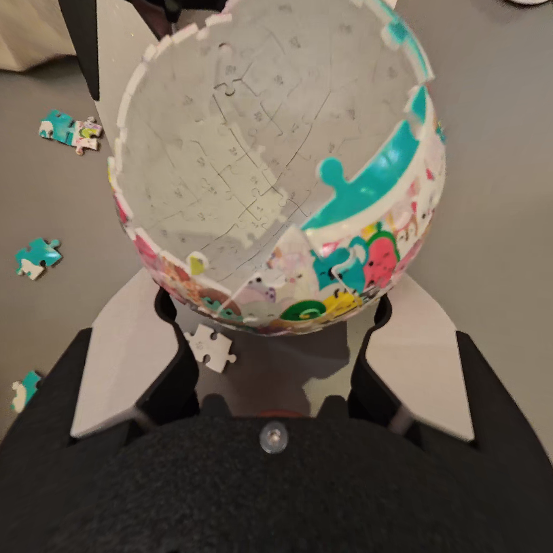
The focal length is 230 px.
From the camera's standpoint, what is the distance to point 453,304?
0.169m

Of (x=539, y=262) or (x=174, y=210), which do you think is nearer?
(x=174, y=210)

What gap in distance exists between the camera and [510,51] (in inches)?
8.09

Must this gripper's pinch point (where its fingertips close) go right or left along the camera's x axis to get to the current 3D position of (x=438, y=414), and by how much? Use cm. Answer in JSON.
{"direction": "right", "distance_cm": 4.0}

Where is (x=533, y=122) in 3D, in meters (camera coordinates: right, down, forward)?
(0.212, -0.127, 0.192)

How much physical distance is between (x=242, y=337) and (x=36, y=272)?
0.570 ft

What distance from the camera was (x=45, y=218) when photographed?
0.647 feet

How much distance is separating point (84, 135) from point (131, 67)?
0.142 m

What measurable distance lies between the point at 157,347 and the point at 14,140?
287 mm

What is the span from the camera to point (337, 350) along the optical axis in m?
0.167

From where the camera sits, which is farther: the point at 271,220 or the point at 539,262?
the point at 539,262

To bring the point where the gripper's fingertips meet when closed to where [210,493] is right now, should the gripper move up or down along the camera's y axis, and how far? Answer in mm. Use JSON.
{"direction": "down", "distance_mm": 49}

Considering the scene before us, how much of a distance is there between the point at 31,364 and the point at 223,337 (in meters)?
0.147

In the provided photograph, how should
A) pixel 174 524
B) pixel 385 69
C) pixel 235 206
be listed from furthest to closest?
pixel 235 206, pixel 385 69, pixel 174 524

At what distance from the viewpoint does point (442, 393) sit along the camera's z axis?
6.1 centimetres

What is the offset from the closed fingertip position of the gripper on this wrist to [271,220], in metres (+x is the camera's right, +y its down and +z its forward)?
(-0.002, -0.016, -0.034)

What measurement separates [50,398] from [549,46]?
15.99 inches

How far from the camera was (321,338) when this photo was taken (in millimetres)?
169

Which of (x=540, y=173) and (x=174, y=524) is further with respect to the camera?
(x=540, y=173)

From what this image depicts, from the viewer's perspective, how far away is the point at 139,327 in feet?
0.260

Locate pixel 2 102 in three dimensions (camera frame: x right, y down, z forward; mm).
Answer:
(-261, -166, 221)

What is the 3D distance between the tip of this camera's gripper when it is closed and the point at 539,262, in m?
0.196

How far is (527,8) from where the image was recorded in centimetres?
21.3

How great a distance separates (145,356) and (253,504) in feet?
0.159

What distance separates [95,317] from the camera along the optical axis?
0.590ft

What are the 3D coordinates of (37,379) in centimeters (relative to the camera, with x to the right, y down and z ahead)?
(-17.5, 7.5, 17.0)

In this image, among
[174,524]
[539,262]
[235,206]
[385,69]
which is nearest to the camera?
[174,524]
